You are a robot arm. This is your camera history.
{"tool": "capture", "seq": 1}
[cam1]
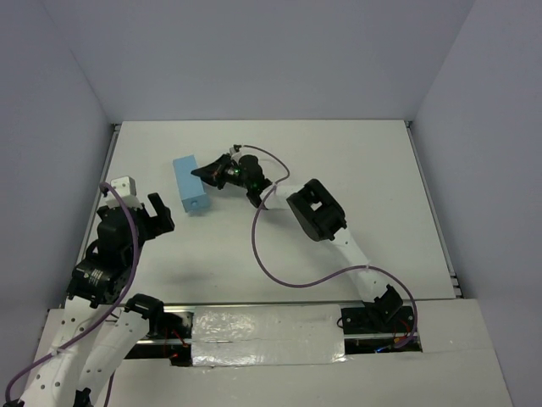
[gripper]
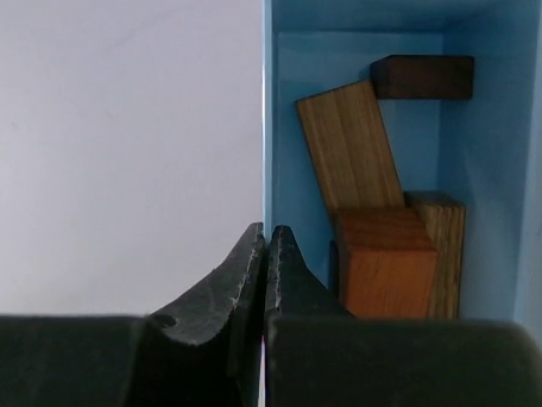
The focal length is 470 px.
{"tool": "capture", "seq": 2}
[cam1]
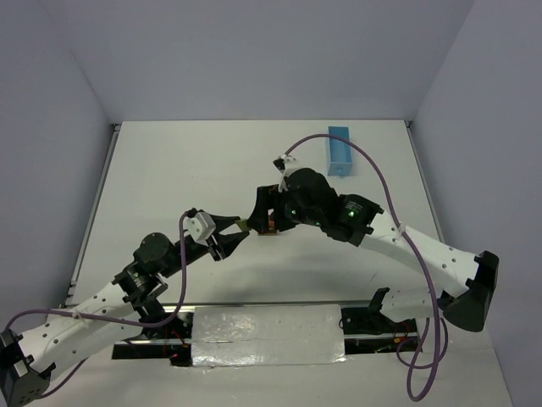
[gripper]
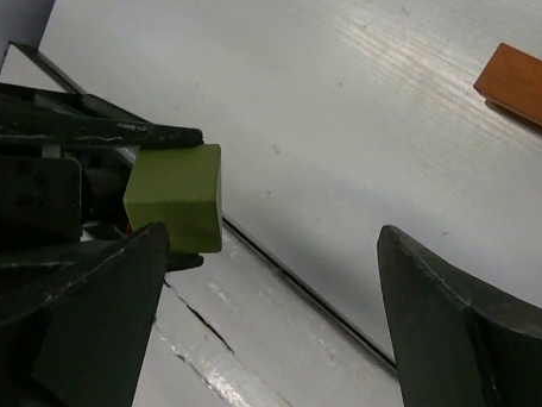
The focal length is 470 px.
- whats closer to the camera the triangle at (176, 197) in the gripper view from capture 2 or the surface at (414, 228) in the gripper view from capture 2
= triangle at (176, 197) in the gripper view from capture 2
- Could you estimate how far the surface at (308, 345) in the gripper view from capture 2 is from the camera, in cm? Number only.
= 41.8
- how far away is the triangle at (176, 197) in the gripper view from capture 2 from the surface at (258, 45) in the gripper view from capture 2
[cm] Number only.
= 31.6
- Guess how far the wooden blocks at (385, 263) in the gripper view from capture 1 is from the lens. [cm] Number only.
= 15.0
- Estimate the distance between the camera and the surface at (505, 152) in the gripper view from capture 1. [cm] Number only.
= 13.8
